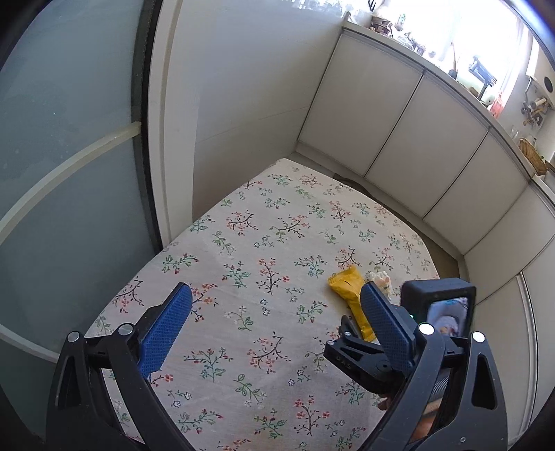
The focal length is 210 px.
(1) Can you tell if the spot at pixel (172, 82) is more than 25 cm away from the camera?
Solution: No
(2) How far is the spot at pixel (308, 159) located from the spot at pixel (172, 82)?
Solution: 103.3 cm
(3) Who's farther from the camera here, the spot at pixel (338, 155) or the spot at pixel (394, 229)?
Solution: The spot at pixel (338, 155)
(4) Answer this for the image: the spot at pixel (364, 230) closer to the camera than the spot at pixel (182, 228)?
Solution: No
(5) Of the two, the spot at pixel (319, 195) and the spot at pixel (308, 159), which one is farther back?
Solution: The spot at pixel (308, 159)
